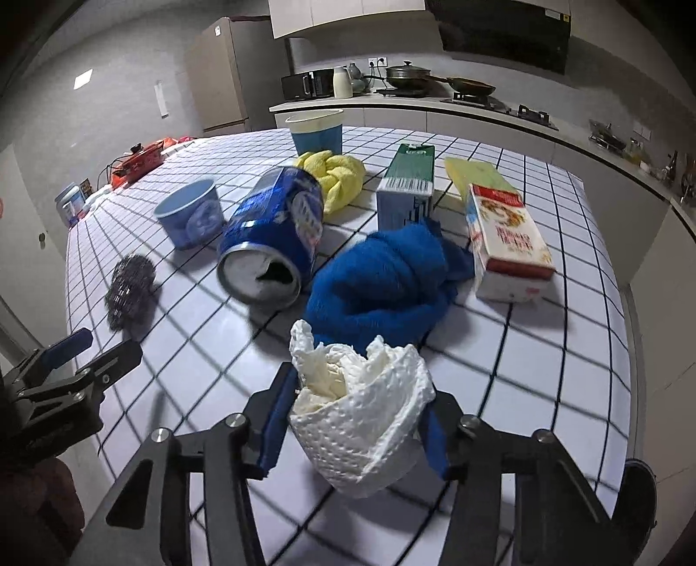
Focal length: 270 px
**Assess if the tipped can is at a larger distance from the camera than point 483,134. (yes/no)**
no

